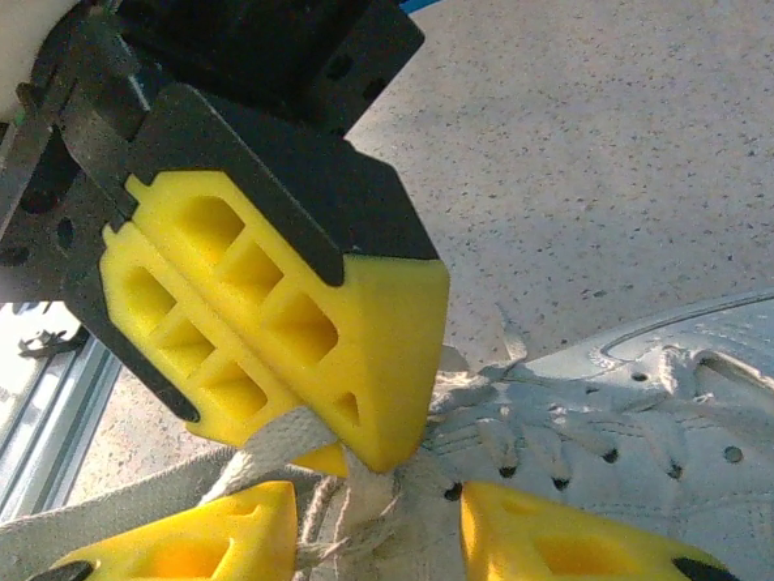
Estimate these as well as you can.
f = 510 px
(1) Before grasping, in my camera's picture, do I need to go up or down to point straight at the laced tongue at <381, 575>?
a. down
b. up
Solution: a
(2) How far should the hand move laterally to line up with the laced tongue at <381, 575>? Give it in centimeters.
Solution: Right 0.1 cm.
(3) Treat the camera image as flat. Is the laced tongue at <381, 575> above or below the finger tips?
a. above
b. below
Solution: b
